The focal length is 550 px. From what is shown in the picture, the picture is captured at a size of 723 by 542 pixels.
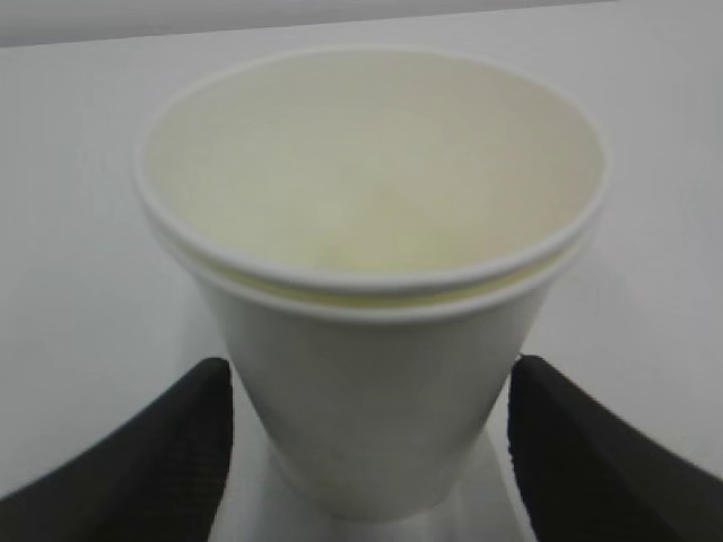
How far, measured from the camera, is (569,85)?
29.0cm

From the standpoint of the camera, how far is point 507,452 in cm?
13.5

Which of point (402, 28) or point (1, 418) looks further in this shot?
point (402, 28)

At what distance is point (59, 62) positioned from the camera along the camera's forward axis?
0.328 metres

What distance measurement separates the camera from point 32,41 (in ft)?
1.229

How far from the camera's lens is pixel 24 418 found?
14.5cm

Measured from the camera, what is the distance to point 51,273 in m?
0.187

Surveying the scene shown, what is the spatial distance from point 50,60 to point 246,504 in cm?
30.9

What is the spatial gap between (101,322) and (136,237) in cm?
4.1

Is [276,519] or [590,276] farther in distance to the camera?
[590,276]

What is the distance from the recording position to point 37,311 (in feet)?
0.571

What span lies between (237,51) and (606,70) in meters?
0.210

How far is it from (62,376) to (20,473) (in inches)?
1.12

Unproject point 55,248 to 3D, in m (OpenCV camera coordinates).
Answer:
(-0.107, -0.001, 0.197)

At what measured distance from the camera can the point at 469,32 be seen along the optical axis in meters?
0.352

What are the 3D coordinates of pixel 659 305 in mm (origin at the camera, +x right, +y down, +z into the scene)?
(90, 16, 170)
